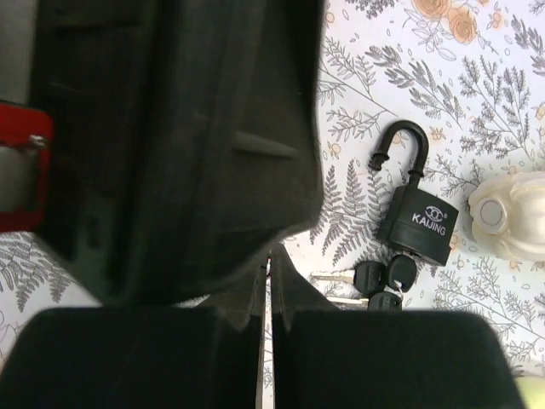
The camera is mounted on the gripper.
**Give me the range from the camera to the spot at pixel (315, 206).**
10.6 cm

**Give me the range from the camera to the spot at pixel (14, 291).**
19.7 cm

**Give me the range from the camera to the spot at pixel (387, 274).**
25.4 cm

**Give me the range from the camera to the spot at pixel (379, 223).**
27.2 cm

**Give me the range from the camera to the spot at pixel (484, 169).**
30.5 cm

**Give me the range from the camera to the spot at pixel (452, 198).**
29.4 cm

